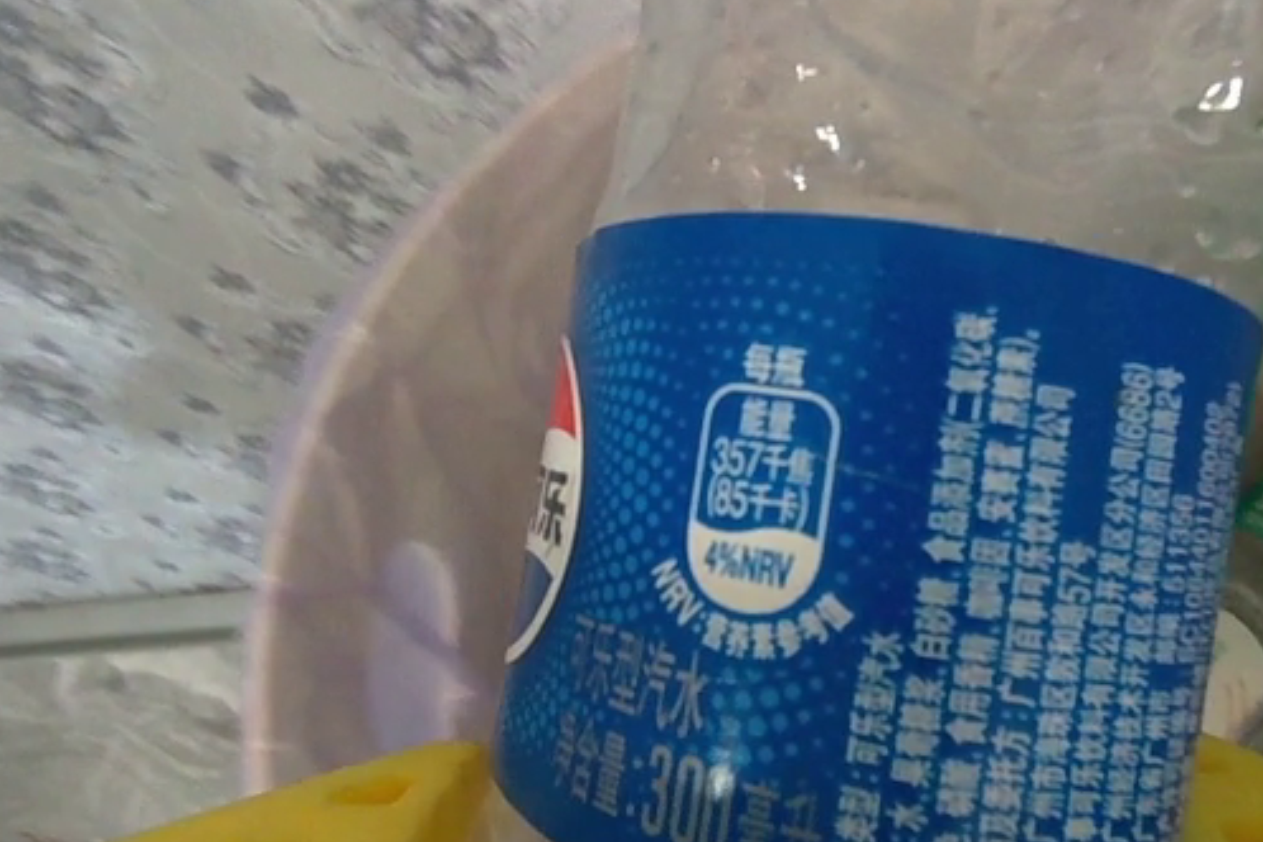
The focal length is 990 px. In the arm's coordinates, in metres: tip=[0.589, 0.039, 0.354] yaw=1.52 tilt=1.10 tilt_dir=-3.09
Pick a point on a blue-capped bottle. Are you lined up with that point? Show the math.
Blue-capped bottle: pixel (970, 173)
Spot straight below the gripper: (762, 776)
Offset right in the image ≈ 0.023 m
Offset up in the image ≈ 0.019 m
Image right, in the arm's axes = (cos(yaw), sin(yaw)) = (cos(1.52), sin(1.52)) = (0.051, 0.999)
Image up, in the arm's axes = (-sin(yaw), cos(yaw)) = (-0.999, 0.051)
Move = offset right × image right + offset up × image up = 0.023 × (0.051, 0.999) + 0.019 × (-0.999, 0.051) = (-0.018, 0.024) m
New position = tip + move = (0.589, 0.039) + (-0.018, 0.024) = (0.571, 0.063) m
Distance to move = √((-0.018)² + 0.024²) = 0.030 m
Lined up (within 0.02 m)? 0.030 ≥ 0.02, so no
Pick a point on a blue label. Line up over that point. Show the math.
Blue label: pixel (858, 680)
Spot straight below the gripper: (762, 776)
Offset right in the image ≈ 0.013 m
Offset up in the image ≈ -0.007 m (measured parallel to the ground, though from here the point appears above the landing spot)
Image right, in the arm's axes = (cos(yaw), sin(yaw)) = (cos(1.52), sin(1.52)) = (0.051, 0.999)
Image up, in the arm's axes = (-sin(yaw), cos(yaw)) = (-0.999, 0.051)
Move = offset right × image right + offset up × image up = 0.013 × (0.051, 0.999) + (-0.007) × (-0.999, 0.051) = (0.008, 0.013) m
New position = tip + move = (0.589, 0.039) + (0.008, 0.013) = (0.597, 0.052) m
Distance to move = √(0.008² + 0.013²) = 0.015 m
Lined up already (within 0.02 m)? 0.015 < 0.02, so yes
